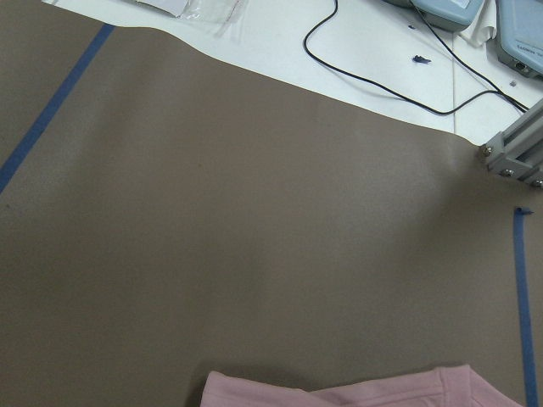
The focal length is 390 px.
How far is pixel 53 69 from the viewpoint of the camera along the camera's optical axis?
32.1 centimetres

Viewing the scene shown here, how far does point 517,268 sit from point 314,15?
0.457 meters

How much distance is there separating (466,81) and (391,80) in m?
0.129

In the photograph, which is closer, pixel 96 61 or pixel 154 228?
pixel 154 228

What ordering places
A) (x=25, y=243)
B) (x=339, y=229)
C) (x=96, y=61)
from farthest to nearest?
(x=96, y=61), (x=339, y=229), (x=25, y=243)

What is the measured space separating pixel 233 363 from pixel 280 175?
14.7 centimetres

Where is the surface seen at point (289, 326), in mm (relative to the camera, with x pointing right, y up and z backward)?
(12, -81, -265)

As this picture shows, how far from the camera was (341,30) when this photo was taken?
0.596m

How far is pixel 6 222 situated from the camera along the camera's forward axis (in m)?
0.257

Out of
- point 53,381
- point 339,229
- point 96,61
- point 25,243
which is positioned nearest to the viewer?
point 53,381

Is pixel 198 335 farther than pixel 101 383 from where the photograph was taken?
Yes

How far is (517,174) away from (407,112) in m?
0.214

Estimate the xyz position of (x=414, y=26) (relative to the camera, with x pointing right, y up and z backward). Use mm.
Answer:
(232, 292, -640)

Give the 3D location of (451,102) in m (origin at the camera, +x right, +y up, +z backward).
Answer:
(0.262, 0.151, -0.574)

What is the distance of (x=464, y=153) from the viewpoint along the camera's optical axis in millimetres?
373

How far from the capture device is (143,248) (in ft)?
0.880

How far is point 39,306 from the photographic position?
0.238 metres

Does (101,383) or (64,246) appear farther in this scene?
(64,246)

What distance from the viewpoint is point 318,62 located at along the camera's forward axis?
0.553m

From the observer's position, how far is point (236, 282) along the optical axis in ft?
0.889

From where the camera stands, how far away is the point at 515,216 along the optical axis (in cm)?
35.2

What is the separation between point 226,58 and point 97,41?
0.667ft

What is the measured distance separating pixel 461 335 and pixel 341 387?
4.05 inches
